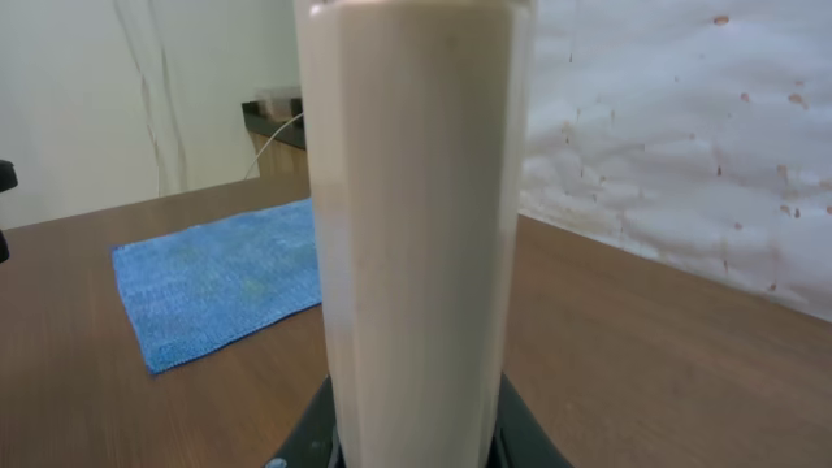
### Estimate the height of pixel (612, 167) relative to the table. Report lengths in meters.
Approximately 0.092 m

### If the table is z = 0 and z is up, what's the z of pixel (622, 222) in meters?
Approximately 0.031 m

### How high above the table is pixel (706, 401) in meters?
Approximately 0.000 m

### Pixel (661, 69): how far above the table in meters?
Approximately 0.200 m

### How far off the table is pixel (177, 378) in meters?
Approximately 0.000 m

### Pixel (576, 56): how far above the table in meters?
Approximately 0.210 m

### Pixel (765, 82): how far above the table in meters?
Approximately 0.192 m

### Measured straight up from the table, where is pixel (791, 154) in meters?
Approximately 0.135 m

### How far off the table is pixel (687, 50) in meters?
Approximately 0.218 m

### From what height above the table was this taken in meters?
Approximately 0.238 m

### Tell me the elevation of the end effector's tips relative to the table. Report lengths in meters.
Approximately 0.168 m

